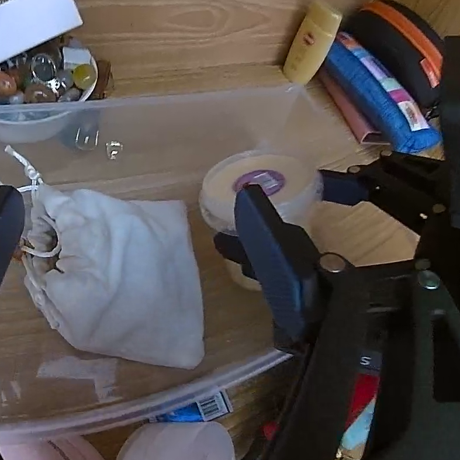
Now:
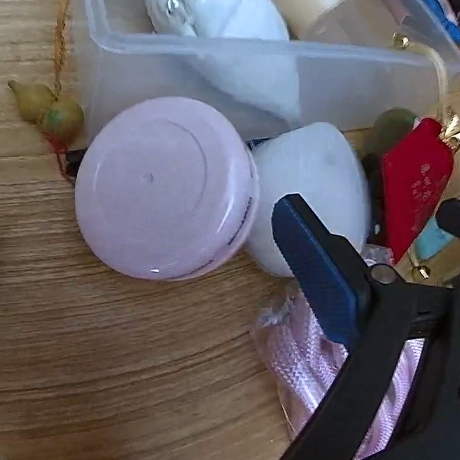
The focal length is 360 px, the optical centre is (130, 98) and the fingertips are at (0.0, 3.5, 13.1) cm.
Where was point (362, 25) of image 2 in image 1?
[304, 194]
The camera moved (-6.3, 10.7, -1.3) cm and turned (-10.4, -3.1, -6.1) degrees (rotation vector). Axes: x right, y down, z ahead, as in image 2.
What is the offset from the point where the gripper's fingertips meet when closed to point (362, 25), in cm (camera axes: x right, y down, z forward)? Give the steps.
Same point in image 1: (304, 194)
Lens distortion: too large to triangulate
Depth ~ 26.6 cm
Right of the camera ~ 20.5 cm
Down from the camera ~ -6.4 cm
Offset = (right, down, depth) - fingertips = (20.5, -6.4, 26.6) - (0.0, 3.5, 13.1) = (20.5, -9.9, 13.5) cm
Between the fingers? no
